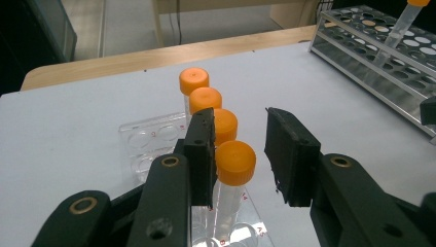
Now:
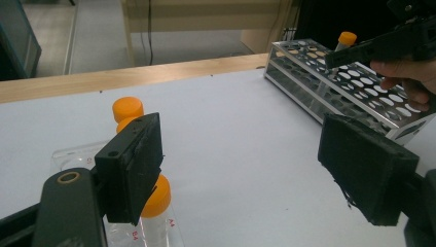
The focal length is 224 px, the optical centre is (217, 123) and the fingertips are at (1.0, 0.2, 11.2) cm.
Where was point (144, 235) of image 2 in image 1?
[218, 203]
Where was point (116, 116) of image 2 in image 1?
[183, 88]
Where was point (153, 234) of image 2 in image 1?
[227, 204]
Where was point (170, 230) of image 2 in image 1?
[243, 202]
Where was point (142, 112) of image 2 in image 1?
[208, 84]
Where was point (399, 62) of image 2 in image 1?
out of view
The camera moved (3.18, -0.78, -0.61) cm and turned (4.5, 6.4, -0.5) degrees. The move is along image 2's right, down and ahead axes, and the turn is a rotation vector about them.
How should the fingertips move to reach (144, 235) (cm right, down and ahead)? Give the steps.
Match in image 1: (218, 203)
Lens distortion: small
Without the rotation = (218, 203) rotated by (-4.5, -6.4, 0.5) degrees = (192, 224)
Parallax in x = 192 - 144 = 48 px
Pixels from centre = 192 - 217 = -25 px
Depth = (focal length * move right - pixels from centre * move ahead) / parallax = (224 * 3.18 - (-25) * (-0.61)) / 48 = (712.32 - 15.25) / 48 = 697.07 / 48 = 14.5 cm
Right of the camera = (x - centre x) * depth / focal length = (144 - 217) * 14.5 / 224 = -4.7 cm
Down from the camera = (y - centre y) * depth / focal length = (235 - 123) * 14.5 / 224 = 7.2 cm
Offset = (right, down, depth) - fingertips = (-4.7, 7.2, 14.5) - (1.0, 0.2, 11.2) = (-5.7, 7.0, 3.3) cm
Between the fingers? no
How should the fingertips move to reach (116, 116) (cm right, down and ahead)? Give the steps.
Match in image 1: (183, 88)
Lens distortion: small
Without the rotation = (183, 88) rotated by (-4.5, -6.4, 0.5) degrees = (158, 105)
Parallax in x = 158 - 116 = 42 px
Pixels from centre = 158 - 217 = -59 px
Depth = (focal length * move right - pixels from centre * move ahead) / parallax = (224 * 3.18 - (-59) * (-0.61)) / 42 = (712.32 - 35.99) / 42 = 676.33 / 42 = 16.1 cm
Right of the camera = (x - centre x) * depth / focal length = (116 - 217) * 16.1 / 224 = -7.3 cm
Down from the camera = (y - centre y) * depth / focal length = (116 - 123) * 16.1 / 224 = -0.5 cm
Offset = (right, down, depth) - fingertips = (-7.3, -0.5, 16.1) - (1.0, 0.2, 11.2) = (-8.3, -0.7, 4.9) cm
Between the fingers? no
